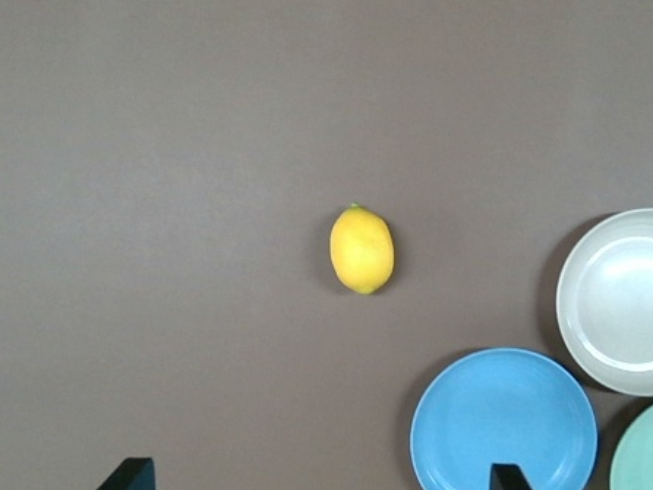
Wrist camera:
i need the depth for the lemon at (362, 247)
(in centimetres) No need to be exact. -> 55 cm.
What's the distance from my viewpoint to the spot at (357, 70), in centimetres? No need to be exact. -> 62 cm.
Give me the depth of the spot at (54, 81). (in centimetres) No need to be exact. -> 64 cm.
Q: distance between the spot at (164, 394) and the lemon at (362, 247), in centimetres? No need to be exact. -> 27 cm.
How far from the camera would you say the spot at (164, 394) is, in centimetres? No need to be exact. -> 62 cm.
